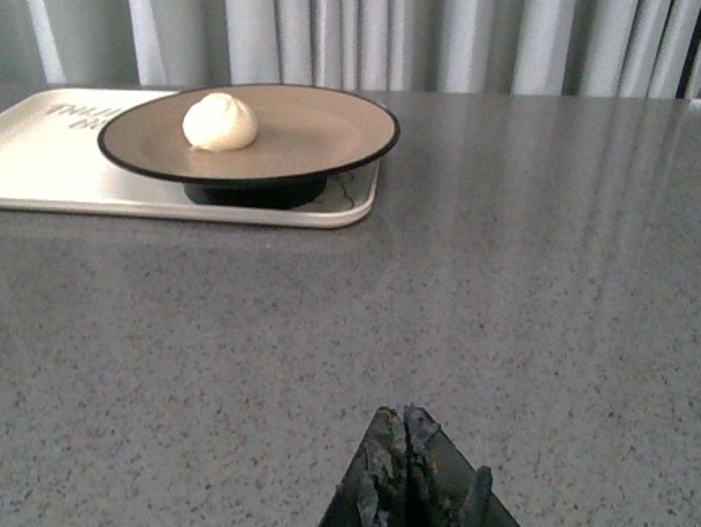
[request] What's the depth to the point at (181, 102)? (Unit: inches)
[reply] 22.1 inches
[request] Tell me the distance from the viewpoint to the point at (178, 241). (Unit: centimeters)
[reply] 43.5 centimeters
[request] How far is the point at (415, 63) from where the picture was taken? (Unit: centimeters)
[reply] 75.2 centimeters
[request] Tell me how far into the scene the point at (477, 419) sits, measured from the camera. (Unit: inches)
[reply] 11.6 inches
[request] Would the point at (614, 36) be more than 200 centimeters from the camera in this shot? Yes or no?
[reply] No
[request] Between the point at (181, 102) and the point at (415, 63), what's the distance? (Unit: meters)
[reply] 0.307 meters
